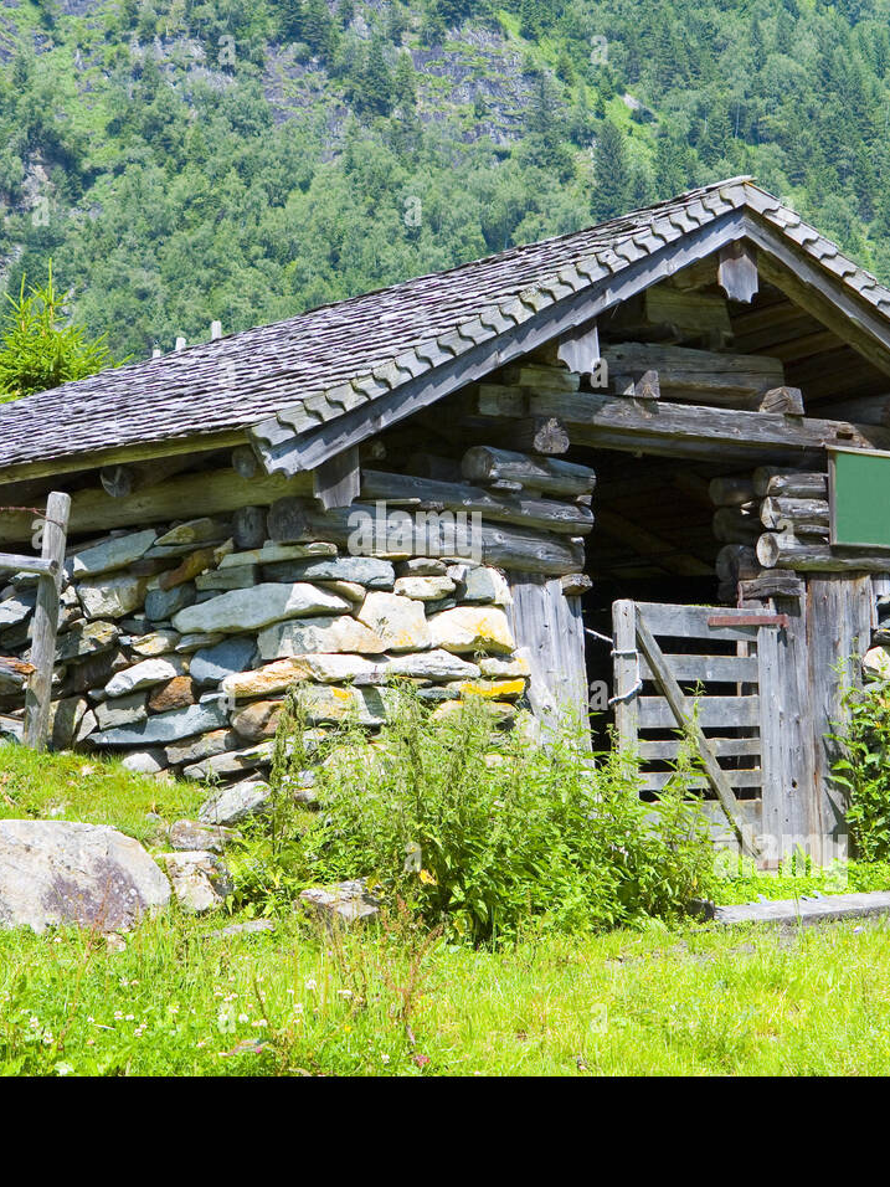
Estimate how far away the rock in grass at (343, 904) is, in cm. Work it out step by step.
Edge pixels: (304, 913), (376, 898)
Real size ~ 35.4 cm
Apparent size = sqrt((376 - 304)**2 + (913 - 898)**2) = 74 px
Focal length ~ 1450 px
Depth = focal length * real size / apparent size = 1450 * 35.4 / 74 = 693.6 cm
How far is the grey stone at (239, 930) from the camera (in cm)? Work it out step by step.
Edge pixels: (212, 934), (272, 924)
Real size ~ 28.6 cm
Apparent size = sqrt((272 - 212)**2 + (934 - 924)**2) = 61 px
Depth = focal length * real size / apparent size = 1450 * 28.6 / 61 = 679.8 cm
